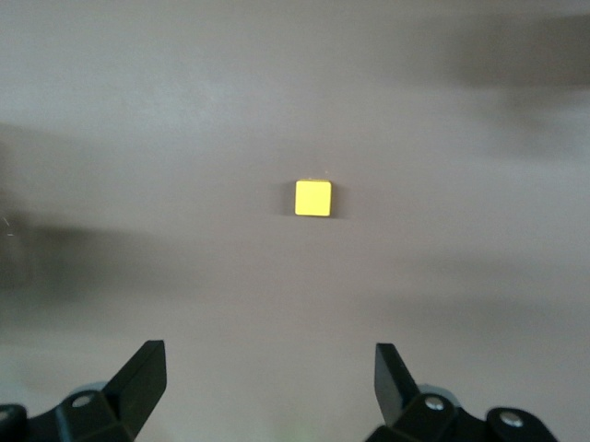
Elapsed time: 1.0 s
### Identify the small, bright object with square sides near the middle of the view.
It is a yellow block.

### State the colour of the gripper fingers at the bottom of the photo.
The gripper fingers are black.

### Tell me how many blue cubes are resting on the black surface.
There are no blue cubes and the surface isn't black; there is one yellow cube on a grey surface.

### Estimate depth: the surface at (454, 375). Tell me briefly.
Somewhere near 0.602 meters.

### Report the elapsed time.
The elapsed time is 1.0 s.

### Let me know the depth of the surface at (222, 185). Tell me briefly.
Looks like 0.583 meters.

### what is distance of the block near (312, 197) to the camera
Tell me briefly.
Roughly 0.530 meters from the viewpoint.

